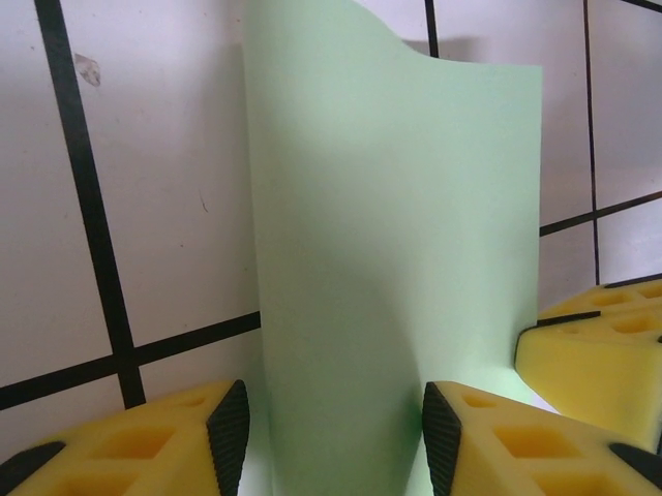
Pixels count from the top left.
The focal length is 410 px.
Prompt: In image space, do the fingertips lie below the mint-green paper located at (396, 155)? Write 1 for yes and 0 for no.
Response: 1

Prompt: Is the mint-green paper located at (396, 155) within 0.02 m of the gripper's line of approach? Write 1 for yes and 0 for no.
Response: 0

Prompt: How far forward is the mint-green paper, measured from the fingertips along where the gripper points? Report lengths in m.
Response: 0.030

